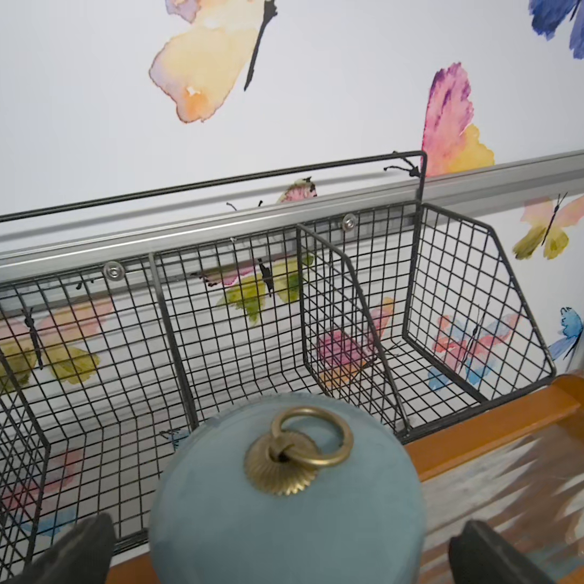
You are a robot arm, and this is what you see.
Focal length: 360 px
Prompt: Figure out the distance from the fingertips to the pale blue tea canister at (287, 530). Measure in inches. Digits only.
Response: 0.2

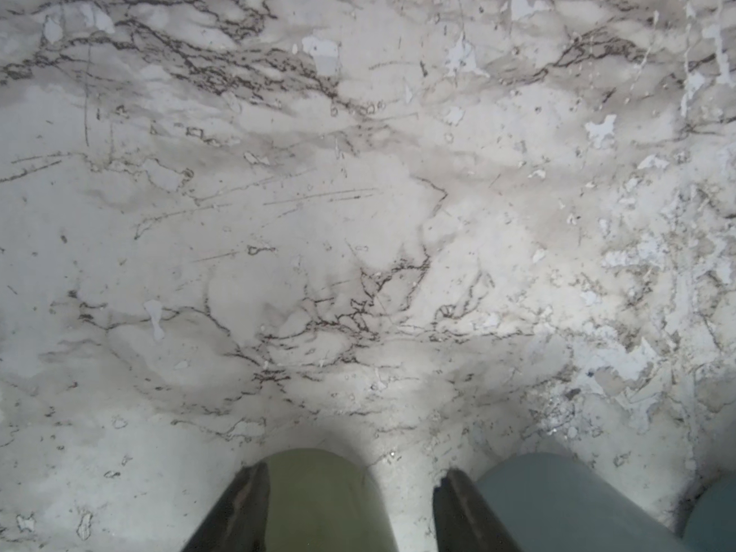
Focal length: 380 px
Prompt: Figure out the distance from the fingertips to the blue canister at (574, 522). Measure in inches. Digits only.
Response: 3.3

